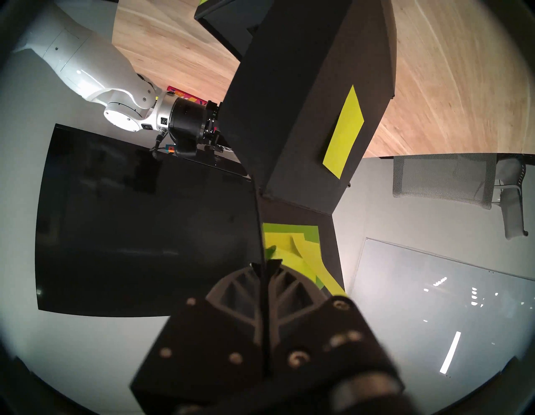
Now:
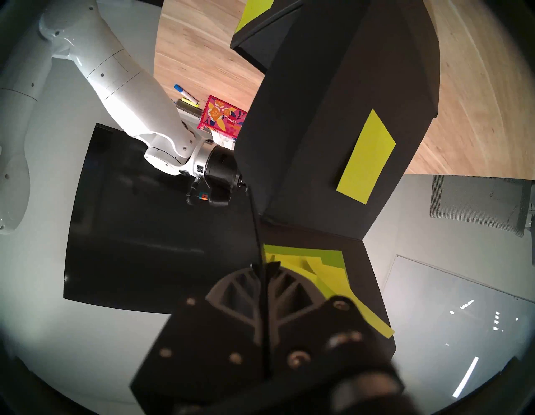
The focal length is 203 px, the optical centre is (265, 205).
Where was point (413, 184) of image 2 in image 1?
[377, 169]
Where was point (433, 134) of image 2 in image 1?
[390, 115]
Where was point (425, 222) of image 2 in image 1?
[389, 203]
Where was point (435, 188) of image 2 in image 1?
[396, 169]
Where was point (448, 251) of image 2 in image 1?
[415, 230]
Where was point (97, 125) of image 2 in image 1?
[56, 125]
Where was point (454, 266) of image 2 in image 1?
[423, 244]
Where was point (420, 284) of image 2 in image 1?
[390, 263]
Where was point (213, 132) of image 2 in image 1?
hidden
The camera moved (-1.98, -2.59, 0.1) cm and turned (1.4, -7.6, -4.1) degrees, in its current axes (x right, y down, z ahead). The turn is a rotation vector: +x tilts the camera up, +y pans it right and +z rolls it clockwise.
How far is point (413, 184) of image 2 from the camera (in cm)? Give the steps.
Match in image 1: (377, 169)
Lens distortion: too large to triangulate
Depth ~ 242.8 cm
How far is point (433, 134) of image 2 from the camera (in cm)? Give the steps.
Match in image 1: (390, 115)
Lens distortion: too large to triangulate
Depth ~ 53.1 cm
